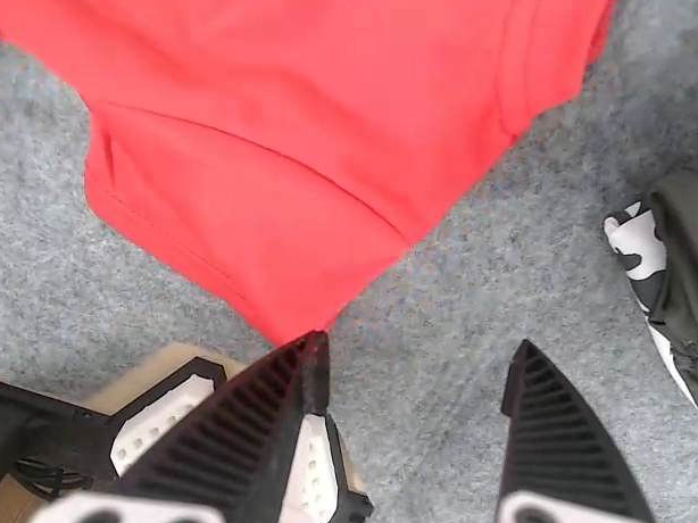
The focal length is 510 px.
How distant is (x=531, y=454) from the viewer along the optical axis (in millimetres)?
88

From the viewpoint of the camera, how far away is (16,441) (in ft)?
0.787

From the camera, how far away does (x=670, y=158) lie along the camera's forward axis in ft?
0.635

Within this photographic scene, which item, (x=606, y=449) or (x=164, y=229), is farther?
(x=164, y=229)

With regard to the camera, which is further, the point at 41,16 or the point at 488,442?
the point at 488,442

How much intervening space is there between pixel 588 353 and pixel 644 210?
70mm

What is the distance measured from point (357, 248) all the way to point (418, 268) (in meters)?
0.032

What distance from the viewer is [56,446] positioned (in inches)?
10.13

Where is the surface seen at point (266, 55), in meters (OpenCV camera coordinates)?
(-0.029, -0.072, 0.180)

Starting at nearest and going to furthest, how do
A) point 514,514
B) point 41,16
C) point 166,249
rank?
1. point 514,514
2. point 41,16
3. point 166,249

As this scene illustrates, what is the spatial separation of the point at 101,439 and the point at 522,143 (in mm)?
234

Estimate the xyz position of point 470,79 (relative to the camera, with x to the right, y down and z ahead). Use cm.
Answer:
(4.2, -6.4, 18.1)

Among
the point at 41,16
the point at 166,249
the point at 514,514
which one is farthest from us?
the point at 166,249

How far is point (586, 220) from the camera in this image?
0.204 metres

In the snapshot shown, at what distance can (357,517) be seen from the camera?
0.271 metres

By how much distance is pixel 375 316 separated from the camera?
22.4cm

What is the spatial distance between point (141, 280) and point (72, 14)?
0.338 ft

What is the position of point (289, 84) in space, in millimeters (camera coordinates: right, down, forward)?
(-21, -62, 182)

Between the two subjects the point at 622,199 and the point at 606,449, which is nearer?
the point at 606,449

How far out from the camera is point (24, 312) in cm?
22.9

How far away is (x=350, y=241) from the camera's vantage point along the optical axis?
19.6 cm

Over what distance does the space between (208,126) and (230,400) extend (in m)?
0.111

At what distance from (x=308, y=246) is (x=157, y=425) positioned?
0.109 metres
